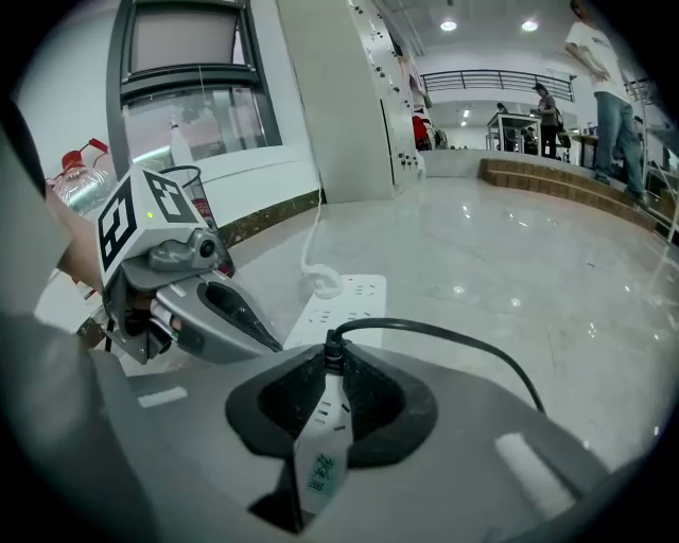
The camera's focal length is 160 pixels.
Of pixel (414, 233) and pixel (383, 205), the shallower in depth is pixel (414, 233).
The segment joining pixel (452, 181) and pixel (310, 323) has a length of 150.4 cm.
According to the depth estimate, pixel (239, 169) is 54.2 cm from the camera.
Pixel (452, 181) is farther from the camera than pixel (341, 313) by 86.3 cm.
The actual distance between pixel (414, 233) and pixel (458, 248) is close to 11.0 cm.
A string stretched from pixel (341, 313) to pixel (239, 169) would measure 72.0 cm.
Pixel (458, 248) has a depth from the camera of 25.5 cm.
